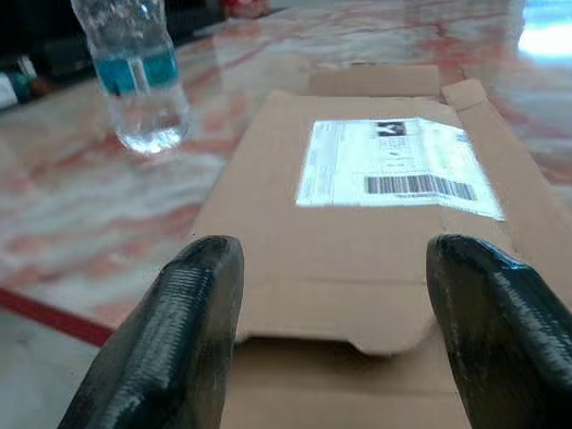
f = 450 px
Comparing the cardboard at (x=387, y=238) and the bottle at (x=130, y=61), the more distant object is the bottle.
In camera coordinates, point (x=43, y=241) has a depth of 229 mm.
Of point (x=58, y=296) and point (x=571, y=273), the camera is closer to point (x=571, y=273).
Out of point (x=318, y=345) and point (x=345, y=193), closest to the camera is point (x=318, y=345).
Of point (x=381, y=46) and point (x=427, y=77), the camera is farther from point (x=381, y=46).
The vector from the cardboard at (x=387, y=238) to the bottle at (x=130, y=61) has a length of 208 mm.
